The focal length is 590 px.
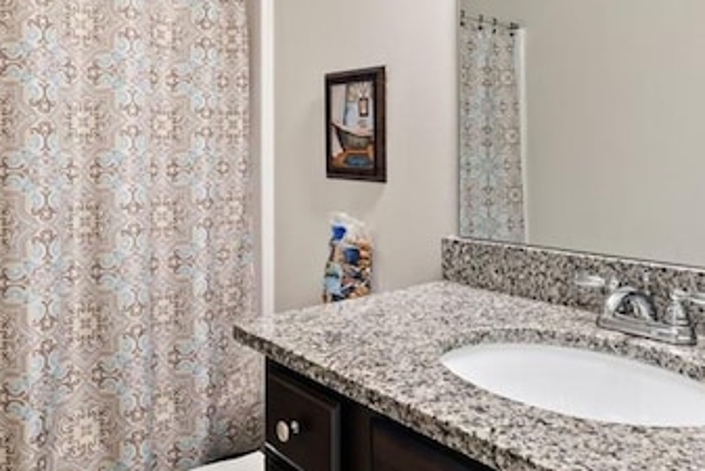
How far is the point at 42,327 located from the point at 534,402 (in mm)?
1295

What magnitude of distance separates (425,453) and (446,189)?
0.77 metres

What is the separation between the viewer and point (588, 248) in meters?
1.16

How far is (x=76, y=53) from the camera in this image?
64.3 inches

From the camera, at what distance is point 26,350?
160 cm

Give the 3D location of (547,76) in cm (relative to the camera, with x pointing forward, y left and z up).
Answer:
(123, -42, 34)

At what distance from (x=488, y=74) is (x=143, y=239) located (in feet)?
3.65

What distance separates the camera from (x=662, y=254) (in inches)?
41.5

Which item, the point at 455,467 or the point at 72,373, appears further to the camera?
the point at 72,373

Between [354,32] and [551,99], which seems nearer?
[551,99]

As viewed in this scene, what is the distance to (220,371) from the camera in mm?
2016

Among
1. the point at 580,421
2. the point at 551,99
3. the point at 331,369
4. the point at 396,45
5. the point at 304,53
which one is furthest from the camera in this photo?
the point at 304,53

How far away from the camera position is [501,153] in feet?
4.32

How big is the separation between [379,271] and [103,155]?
0.87m

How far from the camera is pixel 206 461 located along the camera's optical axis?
199 centimetres

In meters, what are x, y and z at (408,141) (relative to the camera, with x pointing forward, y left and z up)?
(1.47, -0.14, 0.24)

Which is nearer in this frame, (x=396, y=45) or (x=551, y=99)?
(x=551, y=99)

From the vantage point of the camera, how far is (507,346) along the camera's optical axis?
1.03m

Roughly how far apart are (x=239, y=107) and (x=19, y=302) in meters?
0.86

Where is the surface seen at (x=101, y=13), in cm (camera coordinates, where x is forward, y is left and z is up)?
(167, 73, 65)

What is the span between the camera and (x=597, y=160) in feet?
3.83

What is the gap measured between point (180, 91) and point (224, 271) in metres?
0.60

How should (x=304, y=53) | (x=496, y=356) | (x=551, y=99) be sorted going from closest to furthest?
(x=496, y=356), (x=551, y=99), (x=304, y=53)
